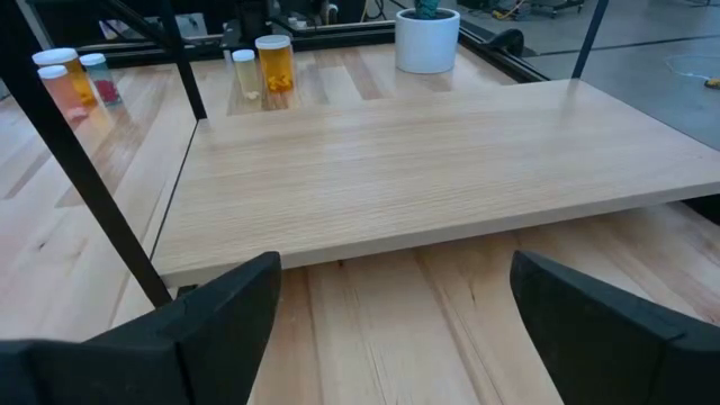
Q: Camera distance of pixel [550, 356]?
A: Estimated at 8.7 centimetres.
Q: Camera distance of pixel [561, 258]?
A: Estimated at 26.9 centimetres.
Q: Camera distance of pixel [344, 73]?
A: Estimated at 59.3 centimetres.
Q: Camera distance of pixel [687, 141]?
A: Estimated at 31.7 centimetres.
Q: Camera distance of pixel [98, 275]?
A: Estimated at 26.4 centimetres.
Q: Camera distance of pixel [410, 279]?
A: Estimated at 25.7 centimetres.
